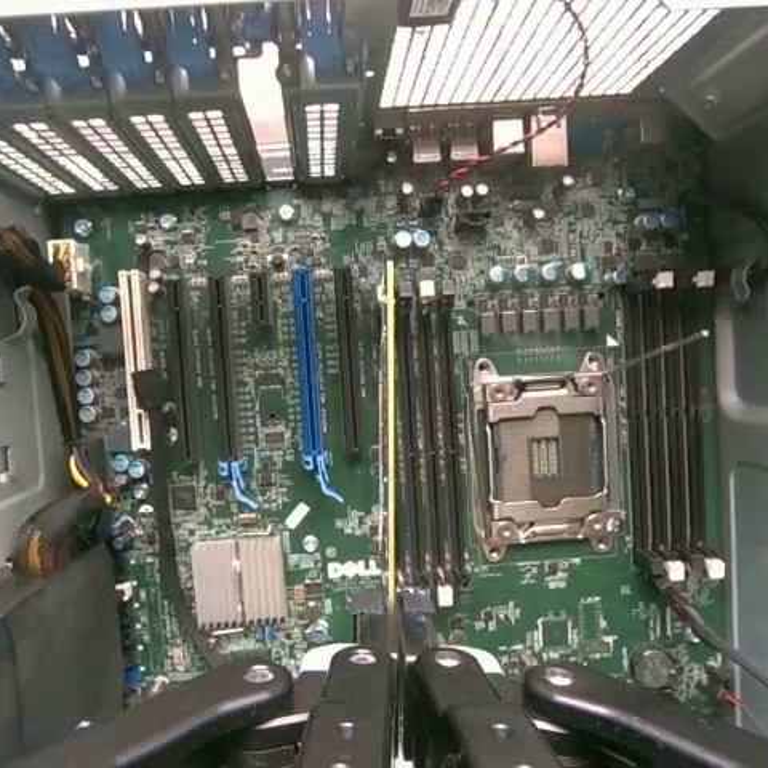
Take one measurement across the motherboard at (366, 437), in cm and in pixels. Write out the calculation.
Real size ≈ 30.6 cm
Endpoints: (107, 455), (712, 413)
Apparent size = √((712 − 107)² + (455 − 413)²) = 606 px
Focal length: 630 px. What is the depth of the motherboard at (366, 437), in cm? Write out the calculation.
Distance = focal length × real size / apparent size = 630 × 30.6 / 606 = 31.8 cm
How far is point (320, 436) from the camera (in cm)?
30.8
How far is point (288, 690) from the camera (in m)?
0.098
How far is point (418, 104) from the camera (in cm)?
27.3
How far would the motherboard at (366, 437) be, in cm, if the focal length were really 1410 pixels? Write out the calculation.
Distance = focal length × real size / apparent size = 1410 × 30.6 / 606 = 71.2 cm
